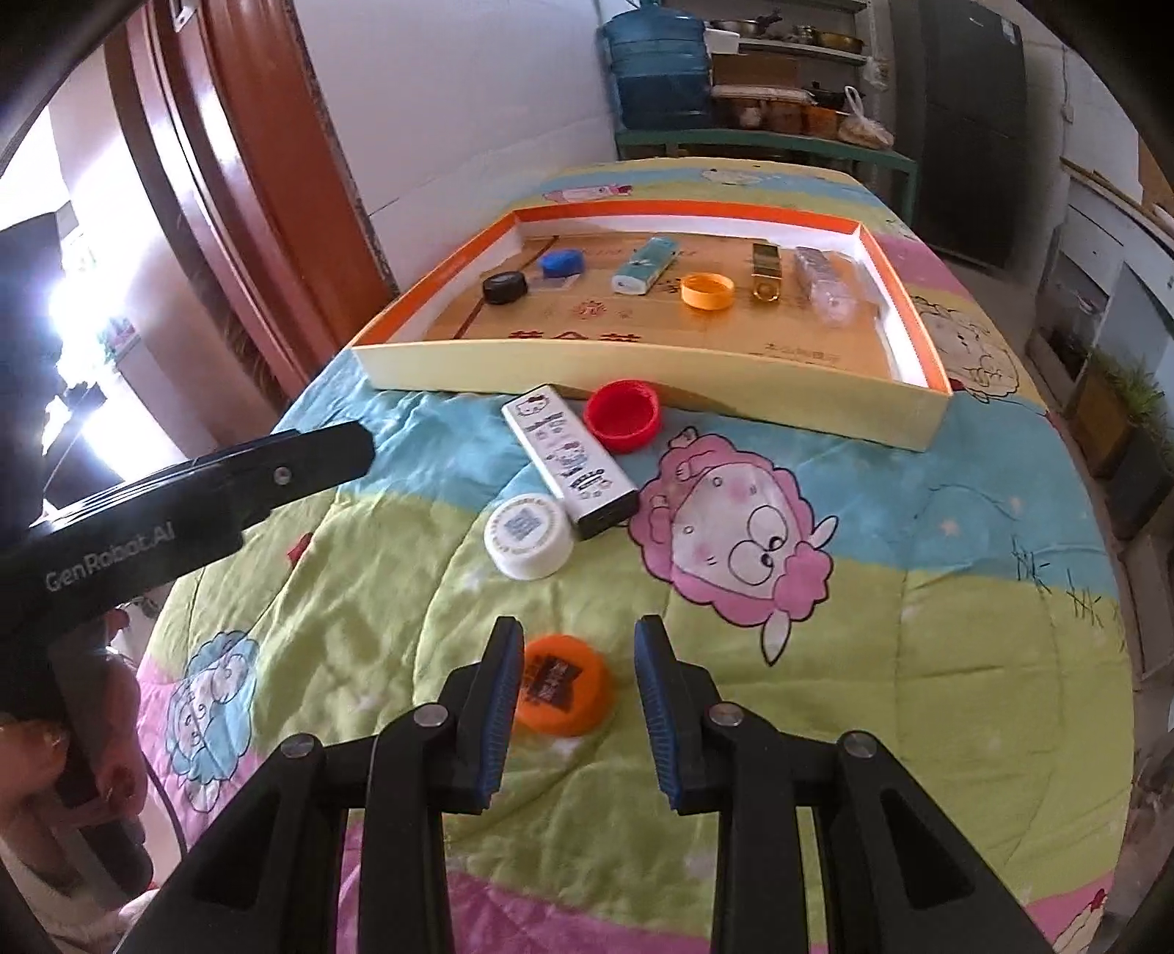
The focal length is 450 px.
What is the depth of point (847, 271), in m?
0.249
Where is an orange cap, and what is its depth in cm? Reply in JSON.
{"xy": [560, 687], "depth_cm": 11.8}
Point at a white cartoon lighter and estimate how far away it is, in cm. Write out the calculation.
Location: (569, 459)
Edges: (543, 477), (597, 441)
Apparent size = sqrt((597 - 543)^2 + (477 - 441)^2) = 65 px
Actual size: about 2.5 cm
Distance from the camera = focal length * actual size / apparent size = 450 * 2.5 / 65 = 17.3 cm
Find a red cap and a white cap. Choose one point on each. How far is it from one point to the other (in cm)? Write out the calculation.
Red cap: pixel (624, 415), depth: about 18.6 cm
White cap: pixel (529, 536), depth: about 15.1 cm
Gap in the image plane: about 6.0 cm
Depth gap = 18.6 - 15.1 = 3.5 cm
Distance = sqrt(gap in the image plane^2 + depth gap^2) = sqrt(6.0^2 + 3.5^2) = 6.9 cm
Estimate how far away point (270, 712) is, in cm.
13.5
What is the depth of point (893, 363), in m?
0.189
